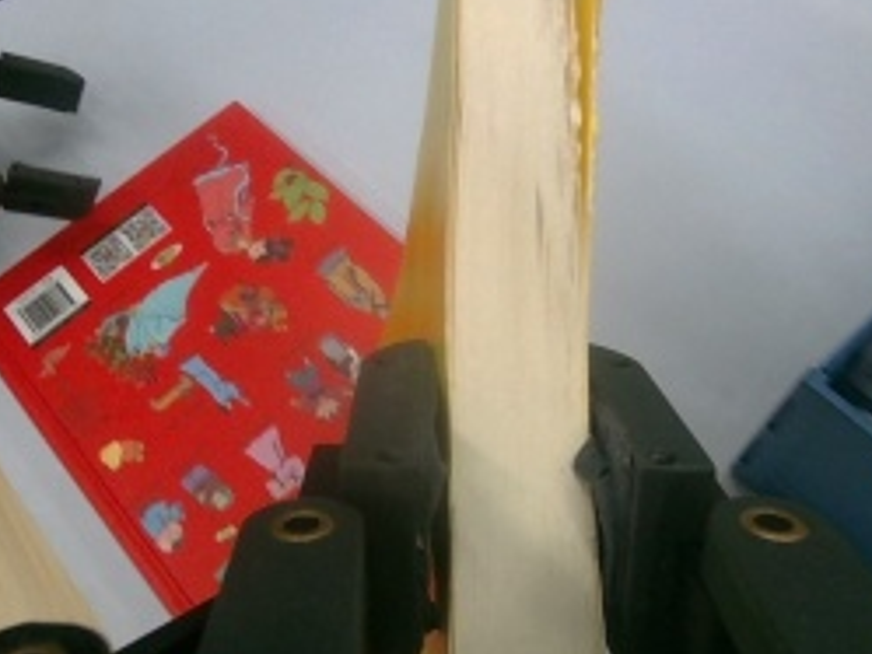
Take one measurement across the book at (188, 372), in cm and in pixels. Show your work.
Physical size ≈ 17.4 cm
Endpoints: (68, 464), (381, 228)
Size in the image = √((381 - 68)² + (464 - 228)²) = 392 px
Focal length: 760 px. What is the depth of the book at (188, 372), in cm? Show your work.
Distance = focal length × physical size / size in the image = 760 × 17.4 / 392 = 33.7 cm
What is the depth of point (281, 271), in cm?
35.3
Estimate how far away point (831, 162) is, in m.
0.353
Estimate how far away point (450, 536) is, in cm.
8.2
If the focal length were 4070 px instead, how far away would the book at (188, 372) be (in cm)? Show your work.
Distance = focal length × physical size / size in the image = 4070 × 17.4 / 392 = 180.7 cm
